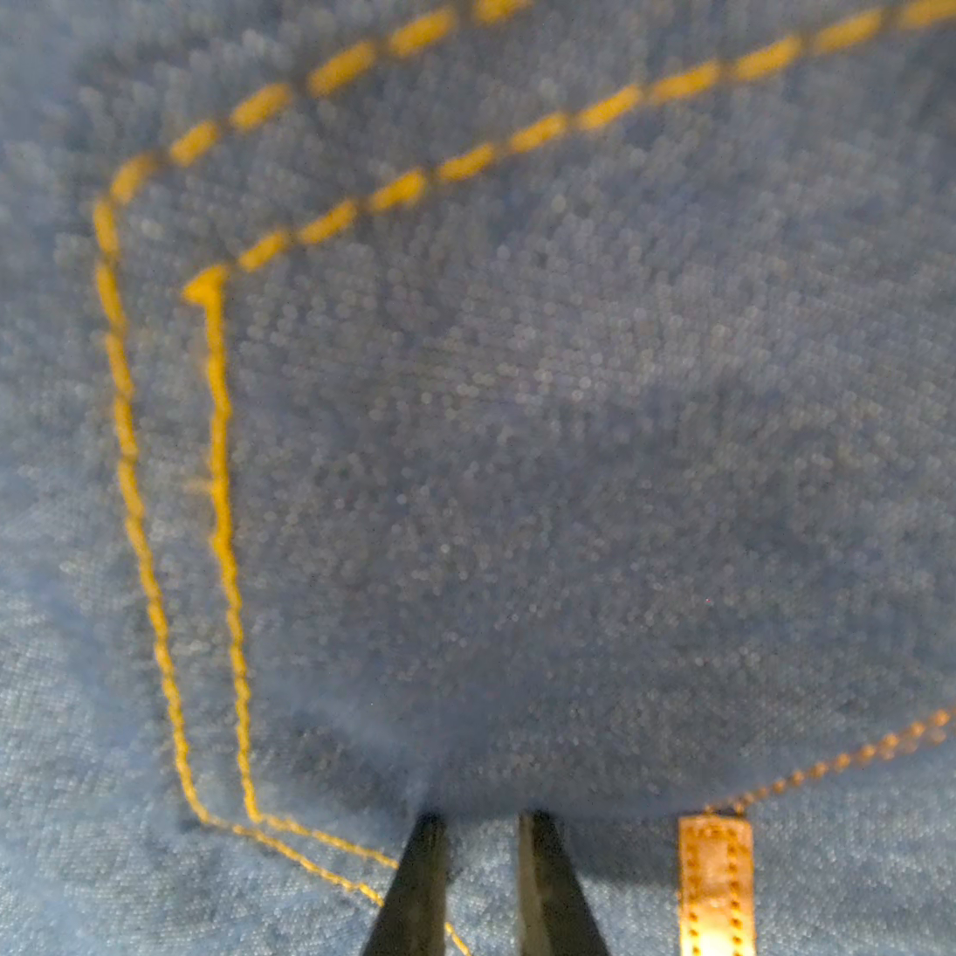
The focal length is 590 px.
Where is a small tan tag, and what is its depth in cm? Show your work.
Position in the image: (715, 838)
Edges: (680, 916), (753, 914)
Size in the image = √((753 - 680)² + (916 - 914)²) = 73 px
True size ≈ 1.1 cm
Distance from the camera = focal length · true size / size in the image = 590 · 1.1 / 73 = 8.9 cm
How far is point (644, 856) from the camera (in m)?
0.09
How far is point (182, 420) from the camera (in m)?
0.07
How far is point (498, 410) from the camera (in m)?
0.06
